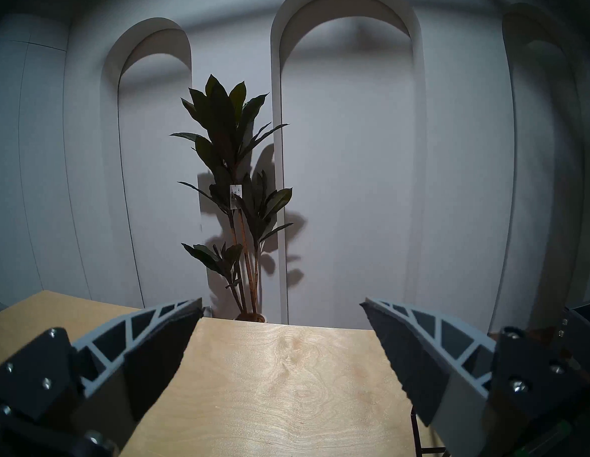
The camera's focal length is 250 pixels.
Input: Check whether the spot at pixel [368, 92] lies at a greater depth than the spot at pixel [95, 254].
Output: No
Input: Camera distance of the spot at pixel [430, 257]?
Output: 130 centimeters
Input: Determine whether the spot at pixel [161, 284] is positioned farther from the camera than the spot at pixel [473, 167].
Output: Yes
Input: Report the depth value at the spot at pixel [324, 230].
Output: 158 centimeters
Input: In this picture, how far from the camera is the spot at pixel [108, 130]?
Output: 158 centimeters
